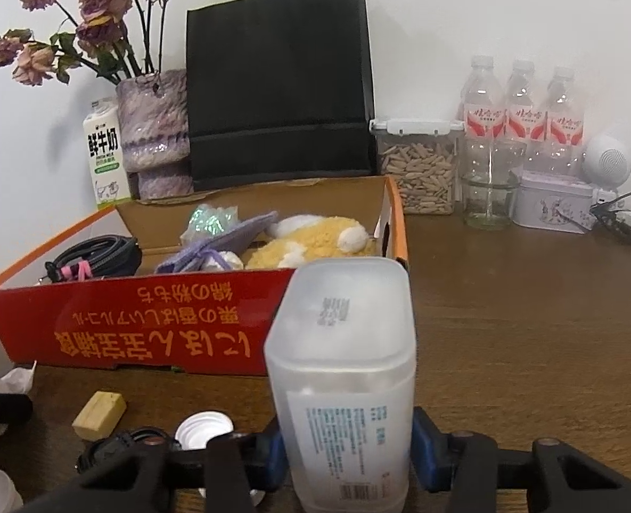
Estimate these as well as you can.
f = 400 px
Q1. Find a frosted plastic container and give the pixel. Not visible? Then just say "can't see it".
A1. x=345, y=343

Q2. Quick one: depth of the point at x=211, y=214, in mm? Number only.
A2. 387

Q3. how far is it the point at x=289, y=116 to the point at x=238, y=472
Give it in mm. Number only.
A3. 485

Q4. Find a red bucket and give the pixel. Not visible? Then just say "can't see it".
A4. can't see it

